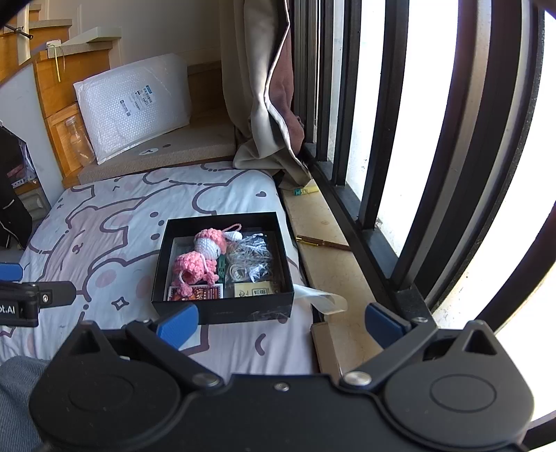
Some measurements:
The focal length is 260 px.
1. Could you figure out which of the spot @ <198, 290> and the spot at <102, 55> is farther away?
the spot at <102, 55>
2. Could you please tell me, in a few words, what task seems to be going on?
Sorting or packing small items
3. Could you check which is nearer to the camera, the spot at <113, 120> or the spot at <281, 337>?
the spot at <281, 337>
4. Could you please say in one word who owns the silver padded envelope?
Unknown
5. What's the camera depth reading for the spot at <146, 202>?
57.9 cm
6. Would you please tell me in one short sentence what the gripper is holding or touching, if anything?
The gripper doesn't appear to be holding anything.
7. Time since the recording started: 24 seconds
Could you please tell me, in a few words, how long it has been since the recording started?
24 seconds
